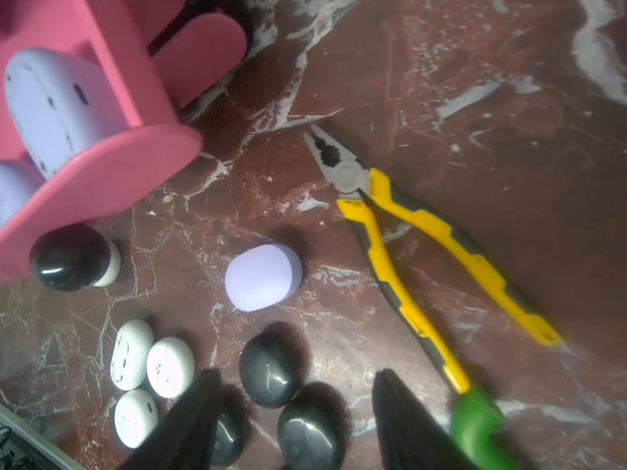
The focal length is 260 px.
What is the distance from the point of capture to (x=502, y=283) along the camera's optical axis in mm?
145

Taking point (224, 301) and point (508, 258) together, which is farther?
point (224, 301)

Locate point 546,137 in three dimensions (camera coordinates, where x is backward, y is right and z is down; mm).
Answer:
(-151, 124, -49)

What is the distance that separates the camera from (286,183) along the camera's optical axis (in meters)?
0.21

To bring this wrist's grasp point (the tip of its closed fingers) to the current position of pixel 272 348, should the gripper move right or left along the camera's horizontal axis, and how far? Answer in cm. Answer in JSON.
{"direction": "left", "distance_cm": 2.4}

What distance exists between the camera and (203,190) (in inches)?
9.44

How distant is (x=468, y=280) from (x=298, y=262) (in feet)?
0.35

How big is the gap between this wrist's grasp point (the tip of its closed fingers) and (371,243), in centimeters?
9.5

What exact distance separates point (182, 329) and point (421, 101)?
0.27m

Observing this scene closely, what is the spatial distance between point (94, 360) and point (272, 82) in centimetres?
36.0

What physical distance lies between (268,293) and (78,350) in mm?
312

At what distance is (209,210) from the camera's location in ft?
0.78

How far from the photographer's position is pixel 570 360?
5.84 inches

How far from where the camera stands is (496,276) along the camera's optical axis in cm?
14.6

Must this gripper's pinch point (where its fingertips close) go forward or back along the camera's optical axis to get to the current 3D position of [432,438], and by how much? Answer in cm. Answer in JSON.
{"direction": "back", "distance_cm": 3.0}

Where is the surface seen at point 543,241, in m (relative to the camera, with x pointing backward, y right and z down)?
(-0.152, 0.123, 0.003)

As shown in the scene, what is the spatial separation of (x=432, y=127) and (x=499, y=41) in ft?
0.17

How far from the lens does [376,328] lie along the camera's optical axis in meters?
0.18

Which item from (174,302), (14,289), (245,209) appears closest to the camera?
(245,209)

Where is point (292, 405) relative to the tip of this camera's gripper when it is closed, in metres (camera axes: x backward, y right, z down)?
(-0.095, -0.009, 0.065)

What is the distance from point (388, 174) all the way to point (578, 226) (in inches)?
3.91

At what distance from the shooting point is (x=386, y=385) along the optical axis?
0.09 m

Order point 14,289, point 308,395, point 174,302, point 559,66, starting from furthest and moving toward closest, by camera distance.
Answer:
point 14,289 → point 174,302 → point 308,395 → point 559,66

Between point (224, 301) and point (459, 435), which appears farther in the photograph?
point (224, 301)

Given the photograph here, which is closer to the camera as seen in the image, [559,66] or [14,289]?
[559,66]

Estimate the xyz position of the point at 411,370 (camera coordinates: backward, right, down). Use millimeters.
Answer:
(-176, 62, 81)

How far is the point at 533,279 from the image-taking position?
0.15 m
